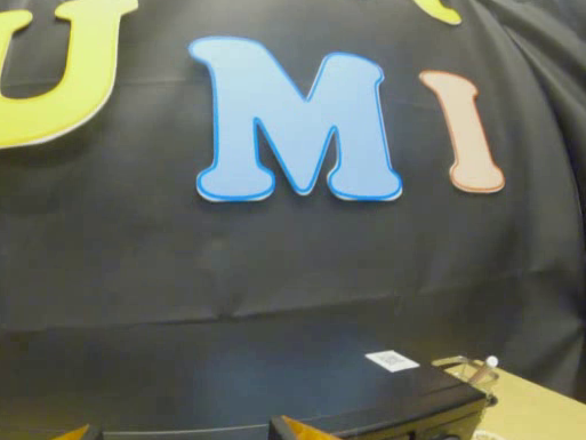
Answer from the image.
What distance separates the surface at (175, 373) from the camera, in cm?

23.5

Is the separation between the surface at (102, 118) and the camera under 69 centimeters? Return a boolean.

true

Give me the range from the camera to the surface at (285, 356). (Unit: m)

0.284

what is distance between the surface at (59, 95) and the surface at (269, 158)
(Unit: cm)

32.7

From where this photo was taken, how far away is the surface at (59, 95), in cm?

42.4

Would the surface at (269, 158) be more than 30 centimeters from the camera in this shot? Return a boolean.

true

